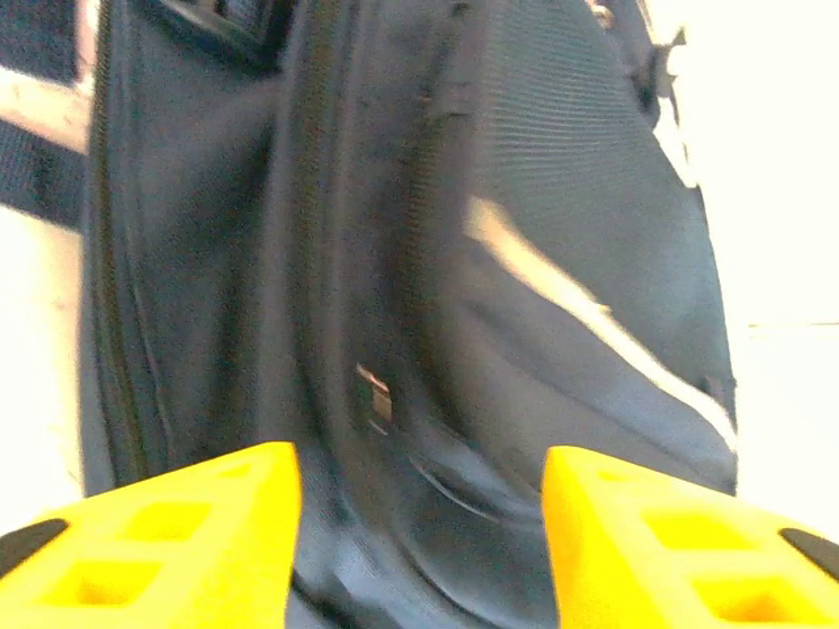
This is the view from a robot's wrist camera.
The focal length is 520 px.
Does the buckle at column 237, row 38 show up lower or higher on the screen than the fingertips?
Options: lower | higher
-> higher
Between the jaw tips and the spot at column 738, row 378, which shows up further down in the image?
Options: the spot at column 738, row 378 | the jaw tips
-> the jaw tips
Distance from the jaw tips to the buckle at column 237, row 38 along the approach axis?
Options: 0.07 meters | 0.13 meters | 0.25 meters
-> 0.13 meters
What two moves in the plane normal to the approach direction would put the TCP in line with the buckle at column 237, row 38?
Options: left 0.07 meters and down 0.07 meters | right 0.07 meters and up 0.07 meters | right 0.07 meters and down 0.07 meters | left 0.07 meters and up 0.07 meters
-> left 0.07 meters and up 0.07 meters
